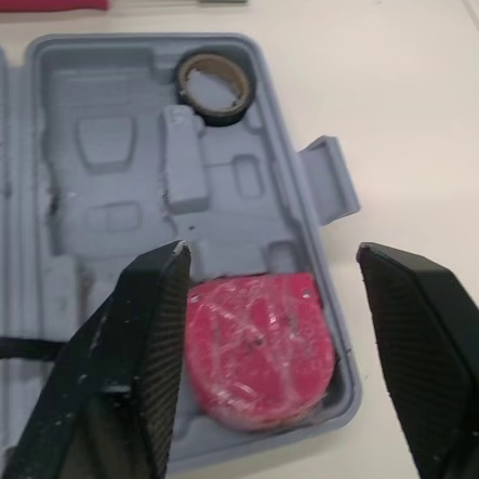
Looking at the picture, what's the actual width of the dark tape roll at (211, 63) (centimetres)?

4.6 cm.

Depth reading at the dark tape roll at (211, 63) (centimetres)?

22.9 cm.

